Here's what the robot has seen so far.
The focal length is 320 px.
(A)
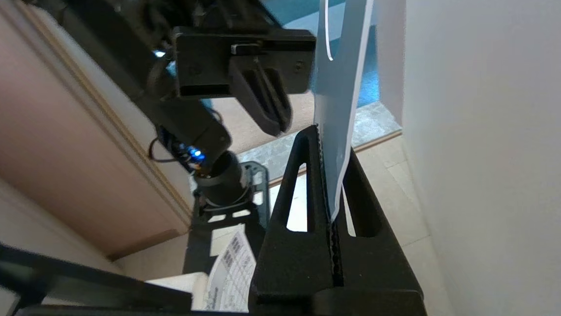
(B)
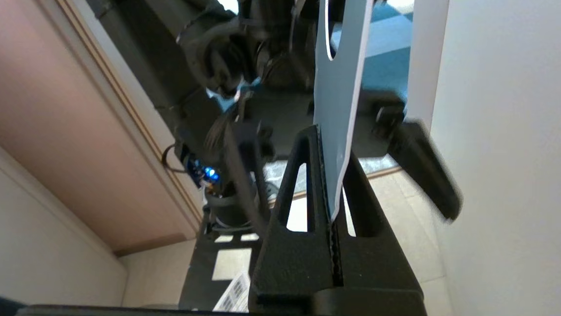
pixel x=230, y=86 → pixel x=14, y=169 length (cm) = 92.9
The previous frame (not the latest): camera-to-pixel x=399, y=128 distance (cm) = 130.6
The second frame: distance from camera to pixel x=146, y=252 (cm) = 124.2
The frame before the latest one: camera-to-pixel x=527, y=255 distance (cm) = 42.9
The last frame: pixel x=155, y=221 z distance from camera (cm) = 113.9
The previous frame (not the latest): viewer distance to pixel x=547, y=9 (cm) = 31.4
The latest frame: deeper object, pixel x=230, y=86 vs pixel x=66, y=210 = pixel x=66, y=210
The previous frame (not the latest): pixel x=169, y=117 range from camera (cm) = 44.4
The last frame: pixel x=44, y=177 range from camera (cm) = 95.5
